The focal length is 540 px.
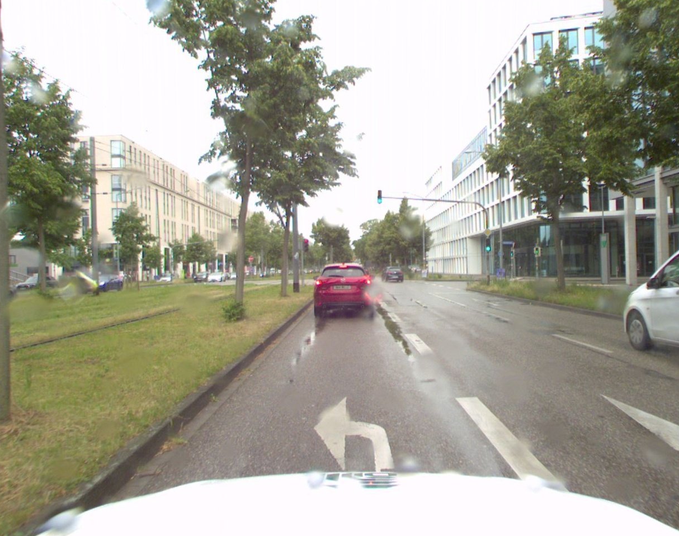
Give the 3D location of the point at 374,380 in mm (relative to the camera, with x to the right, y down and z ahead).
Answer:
(468, 1483, 7211)

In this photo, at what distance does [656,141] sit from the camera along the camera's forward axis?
15.8m

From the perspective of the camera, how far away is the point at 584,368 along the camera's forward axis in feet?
25.5

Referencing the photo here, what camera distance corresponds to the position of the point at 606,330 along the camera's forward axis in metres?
12.0

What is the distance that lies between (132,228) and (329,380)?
99.4 ft

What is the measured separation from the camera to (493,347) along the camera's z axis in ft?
32.3

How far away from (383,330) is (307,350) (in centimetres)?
347

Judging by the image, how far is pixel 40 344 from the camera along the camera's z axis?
10383 mm

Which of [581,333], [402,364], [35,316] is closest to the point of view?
[402,364]

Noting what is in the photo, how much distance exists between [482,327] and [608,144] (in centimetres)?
744

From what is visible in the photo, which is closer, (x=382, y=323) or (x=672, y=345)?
(x=672, y=345)

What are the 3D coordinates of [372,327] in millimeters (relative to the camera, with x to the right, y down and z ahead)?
(826, 1468, 13598)

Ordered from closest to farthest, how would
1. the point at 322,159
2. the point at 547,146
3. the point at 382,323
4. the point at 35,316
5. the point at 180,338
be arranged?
the point at 180,338 → the point at 382,323 → the point at 35,316 → the point at 547,146 → the point at 322,159

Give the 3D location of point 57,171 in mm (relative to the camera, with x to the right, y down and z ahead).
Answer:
(-13095, -4392, 25290)

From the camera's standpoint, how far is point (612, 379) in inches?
278

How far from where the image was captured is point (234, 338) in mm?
10174

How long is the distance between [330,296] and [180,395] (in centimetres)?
1027

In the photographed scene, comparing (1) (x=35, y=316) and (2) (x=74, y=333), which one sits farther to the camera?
(1) (x=35, y=316)

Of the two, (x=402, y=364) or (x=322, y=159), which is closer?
(x=402, y=364)

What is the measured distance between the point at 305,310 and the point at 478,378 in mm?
11956

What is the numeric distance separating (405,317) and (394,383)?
920cm

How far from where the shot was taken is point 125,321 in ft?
50.5

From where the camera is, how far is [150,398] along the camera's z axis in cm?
565
